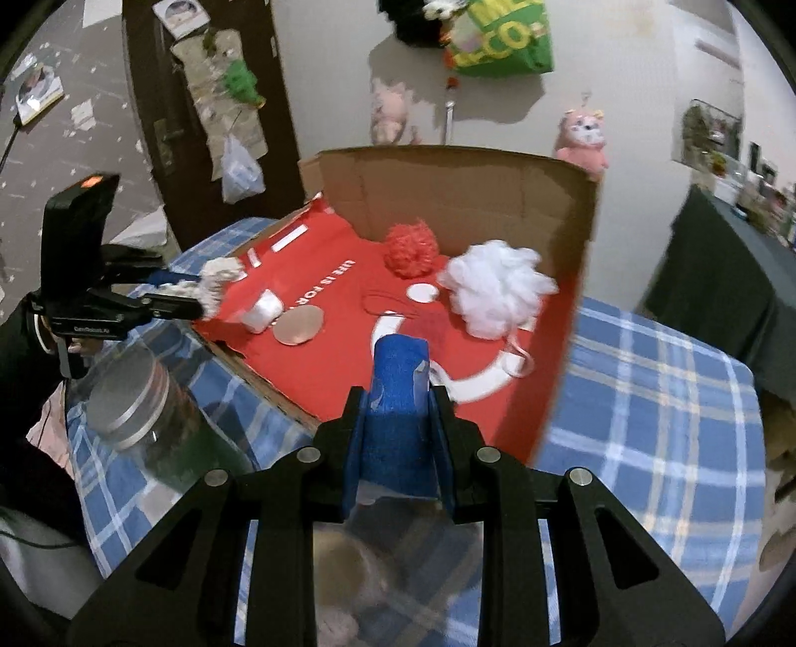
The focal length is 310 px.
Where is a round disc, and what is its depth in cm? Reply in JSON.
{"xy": [299, 325], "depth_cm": 30.1}
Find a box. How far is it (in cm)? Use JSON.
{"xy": [462, 194], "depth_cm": 31.5}
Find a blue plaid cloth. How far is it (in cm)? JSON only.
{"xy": [646, 388], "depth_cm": 19.9}
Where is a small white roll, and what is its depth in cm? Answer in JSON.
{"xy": [264, 311], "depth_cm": 31.4}
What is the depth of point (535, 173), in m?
0.253
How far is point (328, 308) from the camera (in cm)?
33.0
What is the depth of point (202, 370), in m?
0.278
